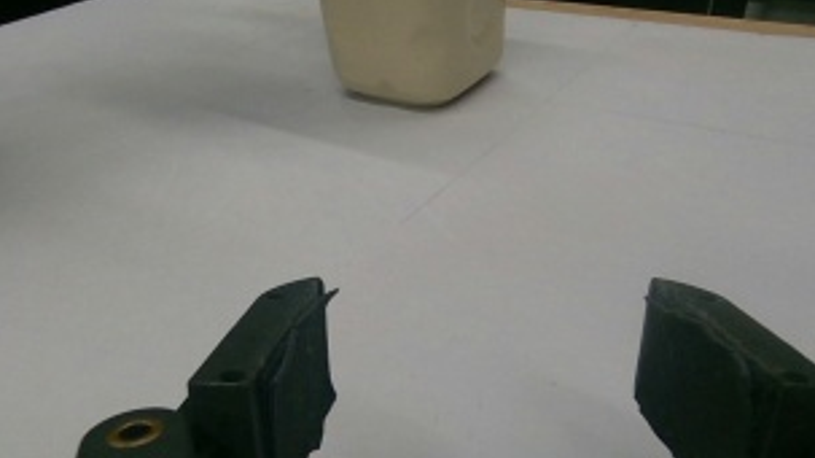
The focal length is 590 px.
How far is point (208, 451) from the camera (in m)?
0.071
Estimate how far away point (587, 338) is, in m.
0.178
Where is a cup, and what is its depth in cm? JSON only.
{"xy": [412, 36], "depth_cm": 28.1}
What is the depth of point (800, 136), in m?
0.262
